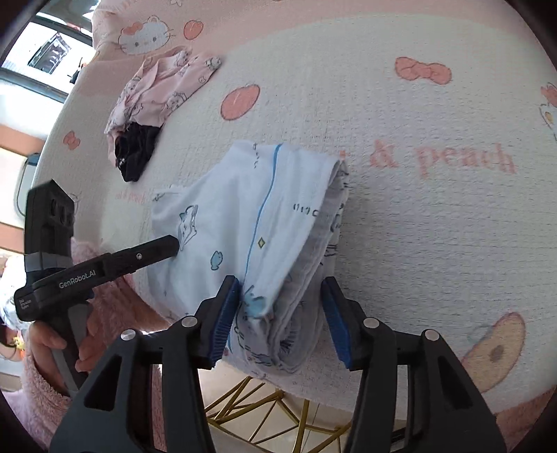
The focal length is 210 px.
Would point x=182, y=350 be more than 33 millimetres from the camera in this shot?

Yes.

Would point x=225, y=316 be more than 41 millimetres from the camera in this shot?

Yes.

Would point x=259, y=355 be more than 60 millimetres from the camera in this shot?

Yes.

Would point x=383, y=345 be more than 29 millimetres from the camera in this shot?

Yes.

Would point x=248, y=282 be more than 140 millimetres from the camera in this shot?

No.

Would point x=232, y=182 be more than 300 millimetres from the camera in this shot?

No.

